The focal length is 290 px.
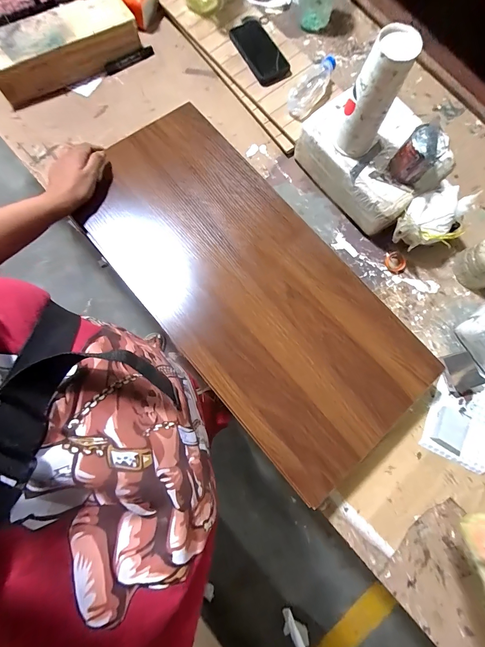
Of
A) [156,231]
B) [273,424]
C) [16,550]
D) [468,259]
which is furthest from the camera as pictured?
[468,259]

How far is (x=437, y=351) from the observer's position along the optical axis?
2.011 feet

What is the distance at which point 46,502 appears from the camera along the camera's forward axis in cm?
17.5

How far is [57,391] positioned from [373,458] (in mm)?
552

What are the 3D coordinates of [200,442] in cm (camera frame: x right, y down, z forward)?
(-4.0, 11.3, 27.7)

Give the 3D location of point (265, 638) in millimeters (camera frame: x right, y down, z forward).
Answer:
(100, 1354, 1244)

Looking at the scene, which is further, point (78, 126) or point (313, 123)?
point (78, 126)

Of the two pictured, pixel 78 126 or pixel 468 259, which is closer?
pixel 468 259

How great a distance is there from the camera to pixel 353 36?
28.93 inches

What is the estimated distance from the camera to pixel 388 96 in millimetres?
457

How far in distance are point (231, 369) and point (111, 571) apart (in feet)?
1.00

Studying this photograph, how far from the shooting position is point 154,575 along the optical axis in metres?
0.19

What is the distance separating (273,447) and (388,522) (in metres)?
0.29

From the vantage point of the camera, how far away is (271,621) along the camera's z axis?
1256 mm

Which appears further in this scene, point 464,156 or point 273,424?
point 464,156

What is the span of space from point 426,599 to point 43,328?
0.72 meters

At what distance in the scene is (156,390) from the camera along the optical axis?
0.858ft

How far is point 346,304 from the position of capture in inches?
20.15

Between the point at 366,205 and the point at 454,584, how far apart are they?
0.71 meters

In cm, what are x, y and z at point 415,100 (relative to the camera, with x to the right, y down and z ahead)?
(42.0, -54.0, 70.3)

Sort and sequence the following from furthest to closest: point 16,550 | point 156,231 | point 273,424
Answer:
point 156,231 > point 273,424 > point 16,550

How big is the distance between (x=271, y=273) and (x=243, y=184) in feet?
0.62

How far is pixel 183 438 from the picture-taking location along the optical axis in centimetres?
25.1
